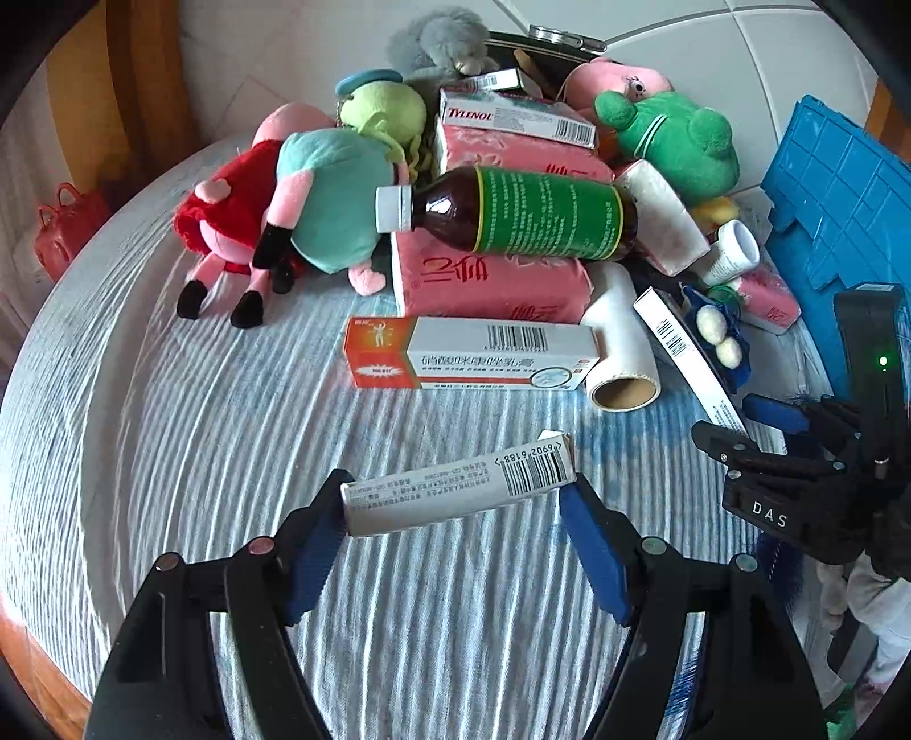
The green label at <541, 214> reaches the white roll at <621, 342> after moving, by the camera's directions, 4.6 centimeters to the right, 6.3 centimeters down and 1.4 centimeters forward.
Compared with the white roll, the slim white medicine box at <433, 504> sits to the left in the photo.
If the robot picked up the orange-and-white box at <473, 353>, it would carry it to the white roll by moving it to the right in the frame.
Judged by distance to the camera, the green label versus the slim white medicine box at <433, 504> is farther.
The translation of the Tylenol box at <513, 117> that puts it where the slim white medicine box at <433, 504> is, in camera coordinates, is 4.6 centimeters to the left, 21.6 centimeters down and 9.0 centimeters back.
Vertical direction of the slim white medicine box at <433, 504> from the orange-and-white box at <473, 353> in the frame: down
